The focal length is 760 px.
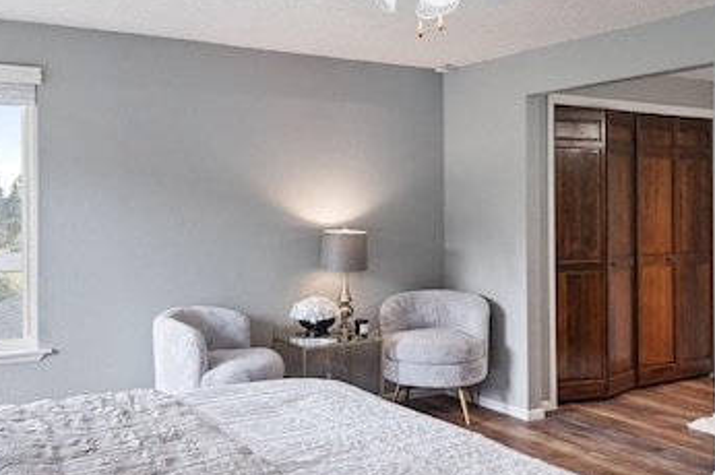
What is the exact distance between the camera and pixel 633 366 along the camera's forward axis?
5.74m

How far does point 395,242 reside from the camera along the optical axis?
5.56m

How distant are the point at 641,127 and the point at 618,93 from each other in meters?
0.41

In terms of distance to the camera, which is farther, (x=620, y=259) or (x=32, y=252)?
(x=620, y=259)

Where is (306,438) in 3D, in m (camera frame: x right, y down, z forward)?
(-0.16, 0.64, 2.48)

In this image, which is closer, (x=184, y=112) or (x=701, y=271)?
(x=184, y=112)

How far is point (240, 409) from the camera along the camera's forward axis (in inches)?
112

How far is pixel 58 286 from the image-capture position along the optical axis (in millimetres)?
4373

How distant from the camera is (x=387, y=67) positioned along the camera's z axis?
5460 mm

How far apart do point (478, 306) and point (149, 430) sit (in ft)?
10.2

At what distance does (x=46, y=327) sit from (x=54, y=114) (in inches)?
47.0

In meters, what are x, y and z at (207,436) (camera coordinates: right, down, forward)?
(-0.45, 0.60, 2.39)

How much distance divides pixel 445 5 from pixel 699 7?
2.12 metres

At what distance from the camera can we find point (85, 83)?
4404 mm

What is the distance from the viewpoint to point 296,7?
3867mm

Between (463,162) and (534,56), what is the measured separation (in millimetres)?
1006

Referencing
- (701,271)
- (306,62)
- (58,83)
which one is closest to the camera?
(58,83)

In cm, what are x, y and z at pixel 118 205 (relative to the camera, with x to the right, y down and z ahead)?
(-140, -19, 452)

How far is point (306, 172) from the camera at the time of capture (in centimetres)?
516

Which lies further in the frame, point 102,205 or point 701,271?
point 701,271

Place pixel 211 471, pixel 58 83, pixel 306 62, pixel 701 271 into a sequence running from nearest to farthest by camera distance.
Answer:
1. pixel 211 471
2. pixel 58 83
3. pixel 306 62
4. pixel 701 271

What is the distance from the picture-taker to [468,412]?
5164 millimetres

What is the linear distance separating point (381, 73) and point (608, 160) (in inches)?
70.0
